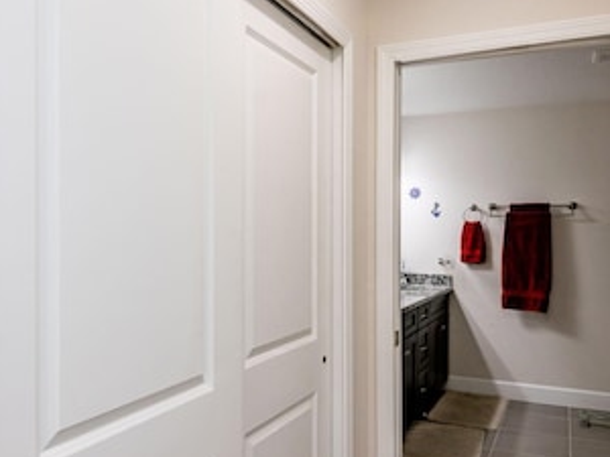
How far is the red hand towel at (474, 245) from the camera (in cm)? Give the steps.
Edges: (473, 220), (473, 265)
Real size ≈ 37.9 cm
Apparent size = 265 - 220 = 45 px
Focal length ≈ 570 px
Depth = focal length × real size / apparent size = 570 × 37.9 / 45 = 480.1 cm
